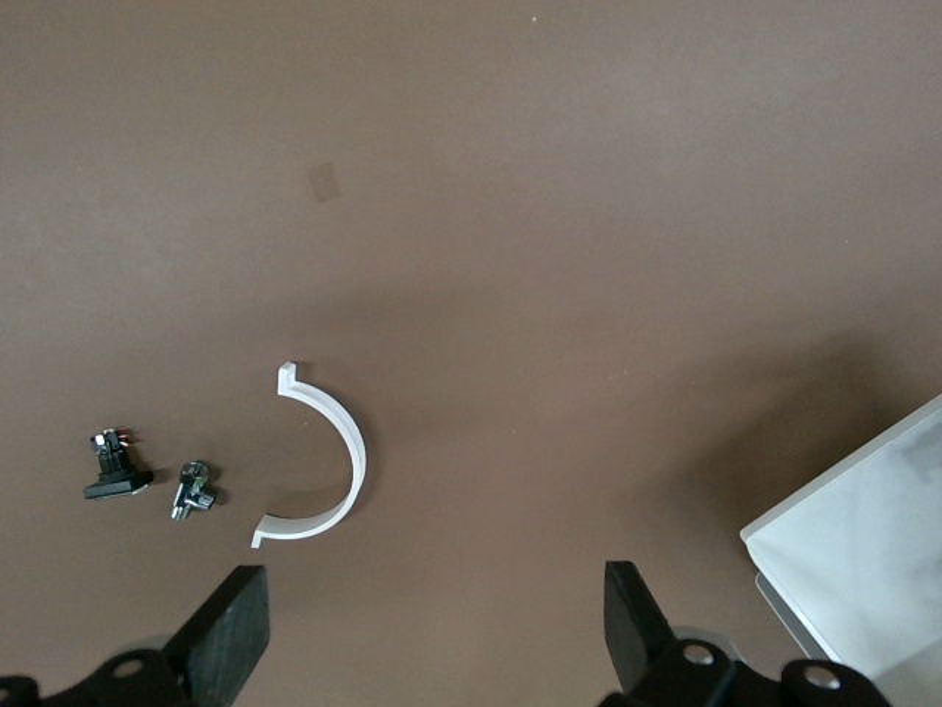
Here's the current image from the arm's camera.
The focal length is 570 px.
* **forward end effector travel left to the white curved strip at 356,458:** 37.0 cm
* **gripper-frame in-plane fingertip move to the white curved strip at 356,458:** 10.2 cm to the left, then 6.4 cm down
